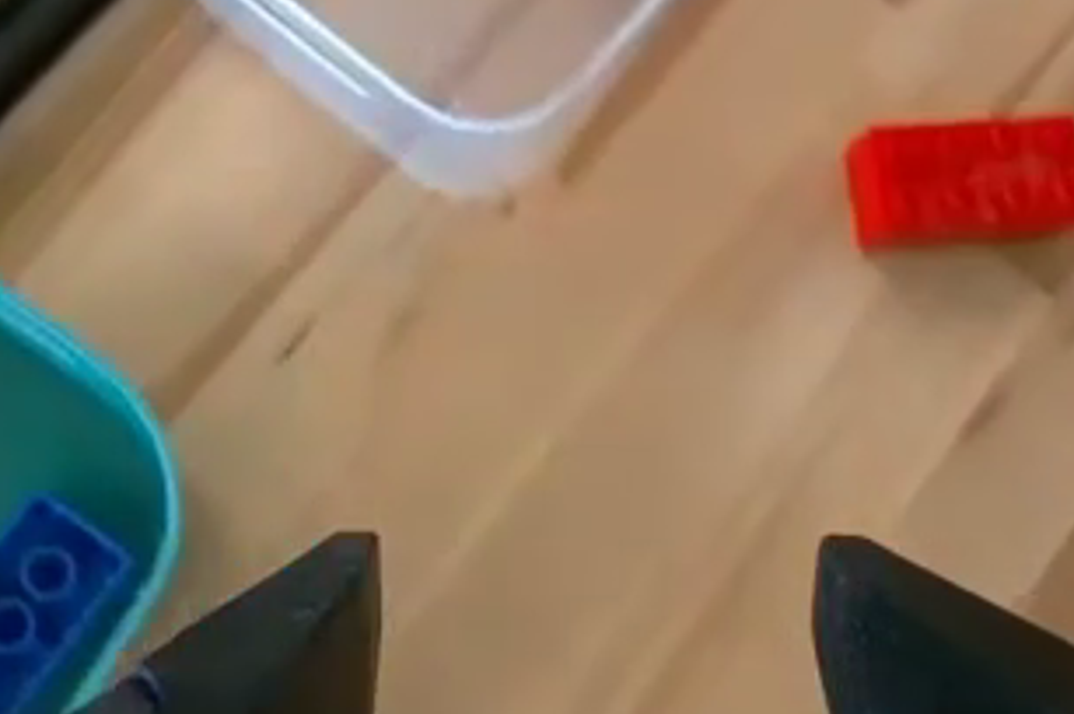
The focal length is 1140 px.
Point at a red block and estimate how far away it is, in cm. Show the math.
Location: (953, 180)
Edge pixels: (963, 123), (973, 238)
Apparent span = sqrt((973 - 963)^2 + (238 - 123)^2) = 115 px
True span ≈ 3.3 cm
Distance from the camera = focal length * true span / apparent span = 1140 * 3.3 / 115 = 32.7 cm
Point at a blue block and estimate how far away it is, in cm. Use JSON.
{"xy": [29, 600], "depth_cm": 29.0}
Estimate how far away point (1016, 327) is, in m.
0.342
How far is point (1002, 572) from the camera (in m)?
0.331
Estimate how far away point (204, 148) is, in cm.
33.2
